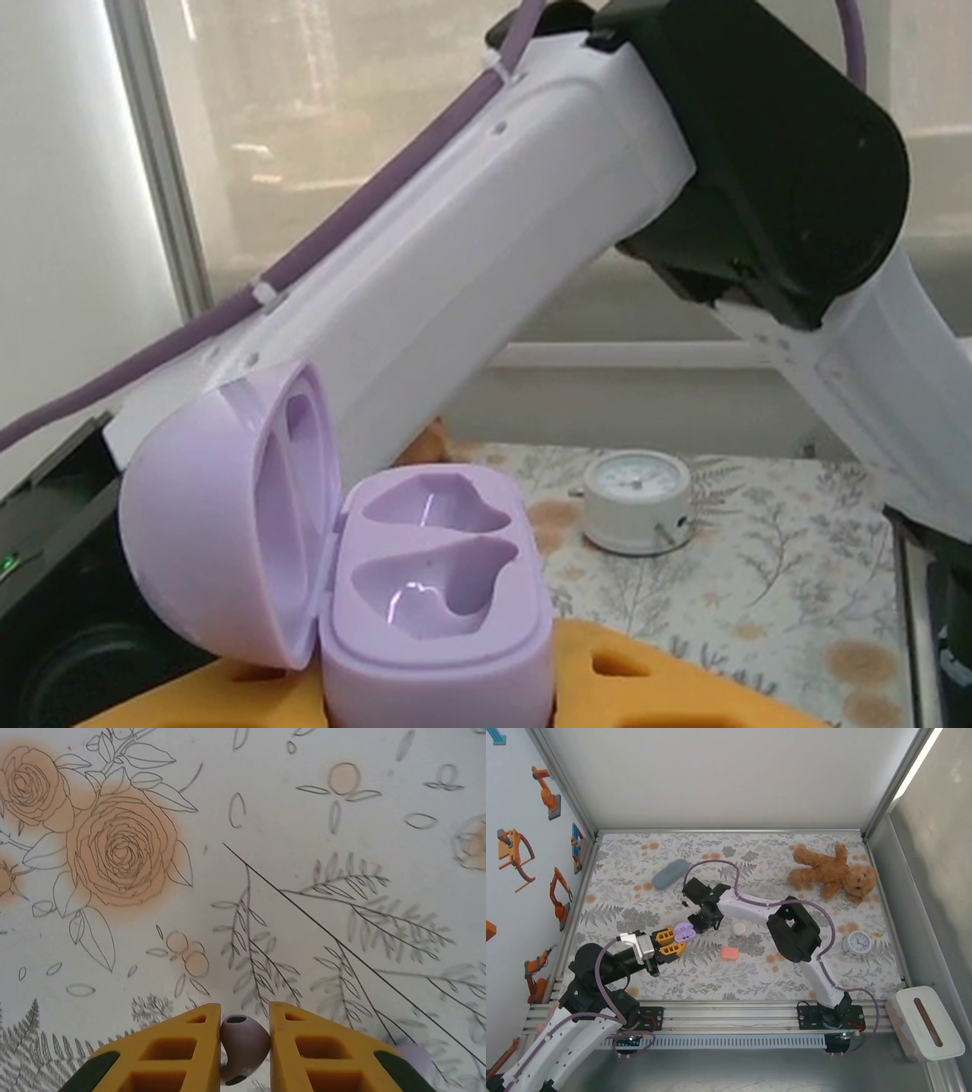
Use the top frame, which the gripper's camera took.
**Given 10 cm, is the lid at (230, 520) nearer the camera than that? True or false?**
true

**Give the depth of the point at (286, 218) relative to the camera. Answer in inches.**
39.3 in

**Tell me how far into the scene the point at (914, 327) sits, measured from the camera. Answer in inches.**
13.7 in

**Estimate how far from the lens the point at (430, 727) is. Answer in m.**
0.069 m

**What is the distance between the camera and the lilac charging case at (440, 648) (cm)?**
7.0 cm

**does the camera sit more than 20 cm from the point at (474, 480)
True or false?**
false

